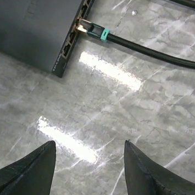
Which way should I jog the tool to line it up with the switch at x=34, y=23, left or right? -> Left for the switch at x=34, y=23.
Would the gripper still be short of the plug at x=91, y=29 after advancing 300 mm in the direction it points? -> no
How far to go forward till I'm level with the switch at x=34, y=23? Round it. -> Approximately 0.13 m.
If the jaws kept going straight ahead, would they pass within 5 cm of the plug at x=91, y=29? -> yes
